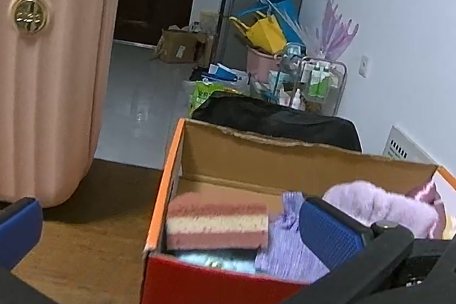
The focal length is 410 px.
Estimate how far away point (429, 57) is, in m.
1.161
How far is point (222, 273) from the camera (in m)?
0.213
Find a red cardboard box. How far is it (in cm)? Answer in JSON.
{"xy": [208, 158], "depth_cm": 43.9}
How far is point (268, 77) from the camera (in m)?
2.416
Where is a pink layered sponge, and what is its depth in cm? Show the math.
Pixel: (196, 224)
Edge pixels: (217, 198), (217, 249)
Span in pixels = 249 - 198 = 51 px
Physical span ≈ 3.5 cm
Depth = focal length × physical span / span in pixels = 410 × 3.5 / 51 = 28.1 cm
